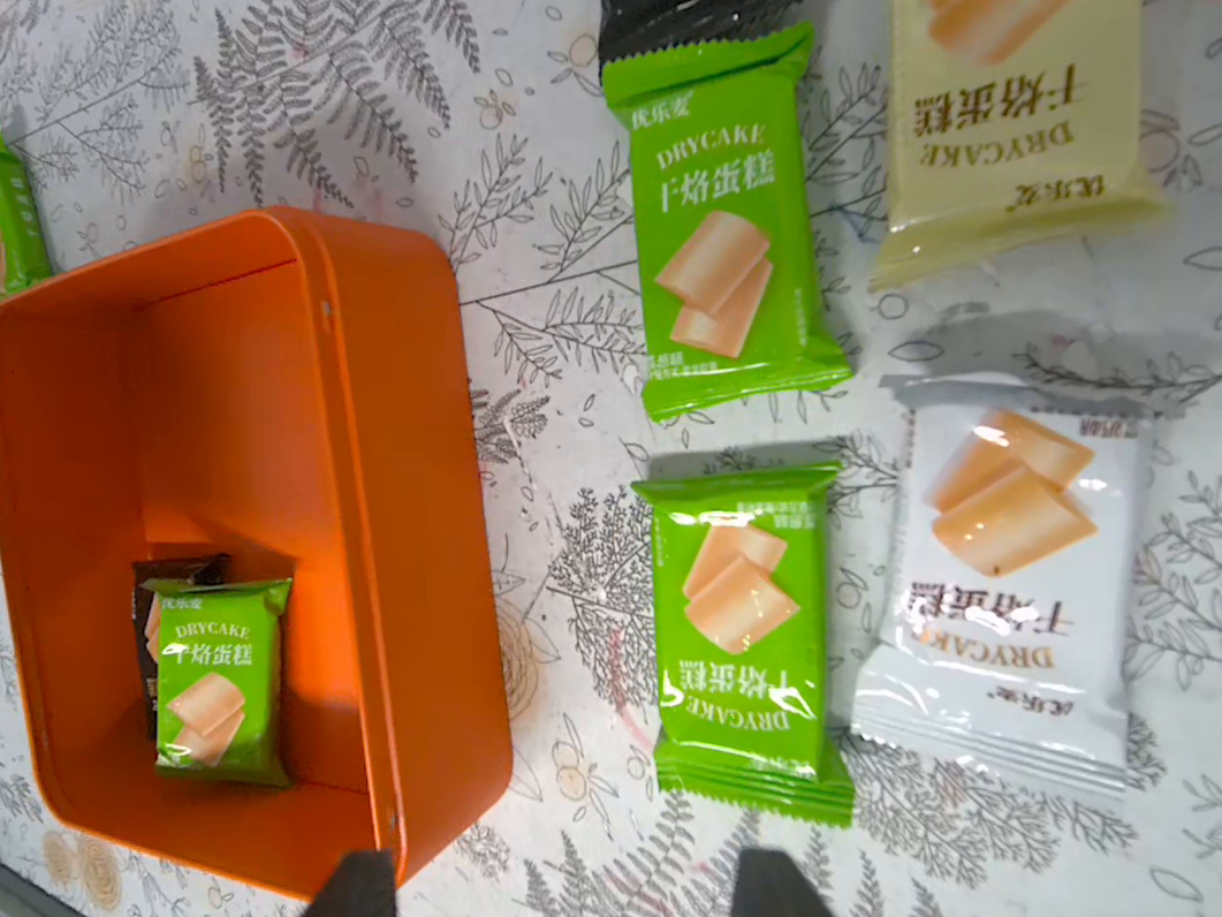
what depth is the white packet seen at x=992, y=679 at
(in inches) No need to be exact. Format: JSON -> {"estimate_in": 7}
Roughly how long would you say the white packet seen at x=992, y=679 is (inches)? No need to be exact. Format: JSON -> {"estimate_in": 3}
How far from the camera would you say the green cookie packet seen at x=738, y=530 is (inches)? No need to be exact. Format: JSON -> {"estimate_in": 7}
